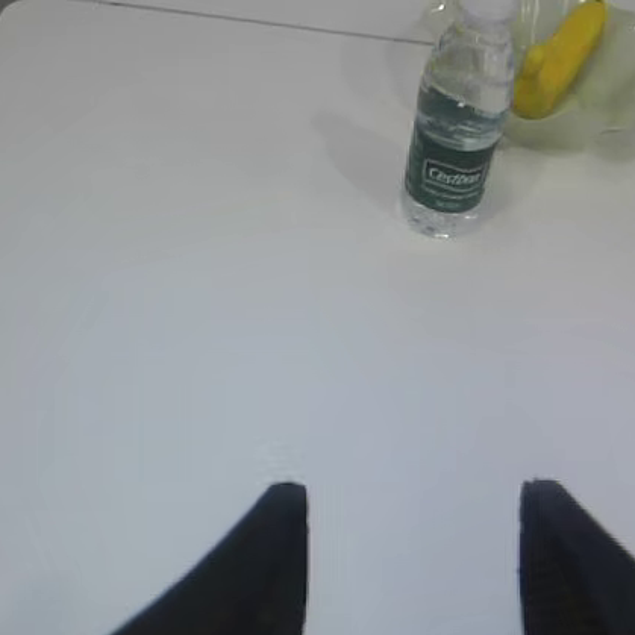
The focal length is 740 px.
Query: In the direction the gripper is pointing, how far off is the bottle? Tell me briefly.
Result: Looks like 37.1 cm.
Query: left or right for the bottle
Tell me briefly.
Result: The bottle? right.
